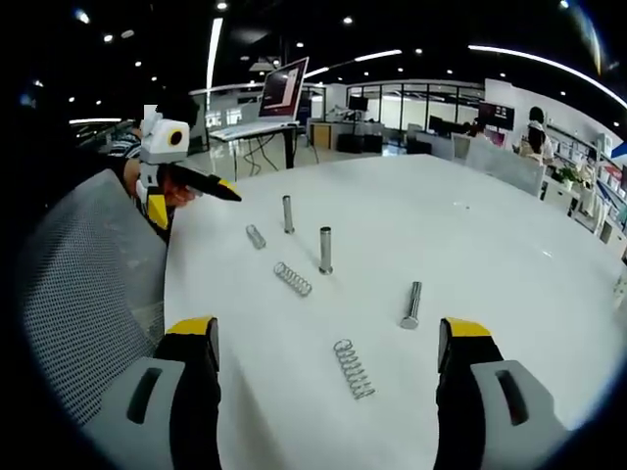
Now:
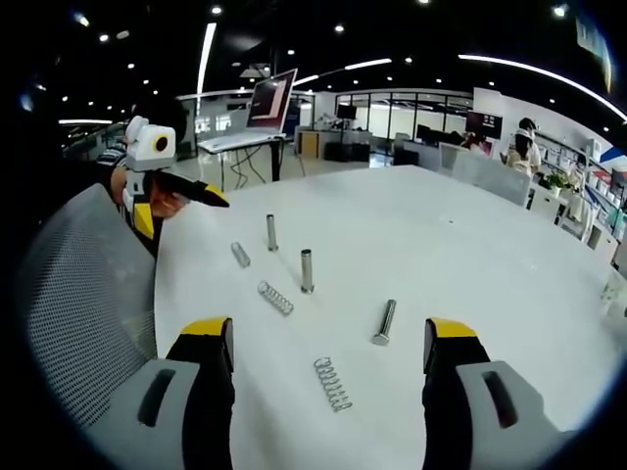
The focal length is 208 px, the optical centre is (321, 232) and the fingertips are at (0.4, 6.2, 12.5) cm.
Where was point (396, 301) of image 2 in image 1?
[421, 283]
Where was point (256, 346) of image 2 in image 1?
[271, 328]
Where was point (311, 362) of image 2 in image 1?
[330, 345]
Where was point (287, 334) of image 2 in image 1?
[304, 316]
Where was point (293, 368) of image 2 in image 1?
[311, 352]
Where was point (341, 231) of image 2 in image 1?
[358, 214]
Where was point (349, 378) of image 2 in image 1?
[371, 364]
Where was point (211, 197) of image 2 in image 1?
[223, 190]
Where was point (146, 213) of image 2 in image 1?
[160, 205]
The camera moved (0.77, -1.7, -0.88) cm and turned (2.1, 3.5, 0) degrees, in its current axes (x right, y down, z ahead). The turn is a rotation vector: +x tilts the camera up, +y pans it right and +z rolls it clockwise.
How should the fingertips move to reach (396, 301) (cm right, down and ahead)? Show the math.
Match in image 1: (421, 283)
Lens distortion: too large to triangulate
Depth ≈ 22.9 cm
Right of the camera ≈ 9.0 cm
Down from the camera ≈ 8.4 cm
Offset = (right, down, depth) - fingertips = (9.0, 8.4, 22.9) - (0.4, 6.2, 12.5) = (8.6, 2.2, 10.4) cm
Would closing now pinch that exact spot? no
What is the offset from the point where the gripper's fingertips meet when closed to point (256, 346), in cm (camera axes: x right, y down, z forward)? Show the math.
Match in image 1: (271, 328)
Lens distortion: too large to triangulate
Depth ≈ 17.6 cm
Right of the camera ≈ -6.4 cm
Down from the camera ≈ 11.3 cm
Offset = (right, down, depth) - fingertips = (-6.4, 11.3, 17.6) - (0.4, 6.2, 12.5) = (-6.8, 5.1, 5.1) cm
Would closing now pinch that exact spot? no
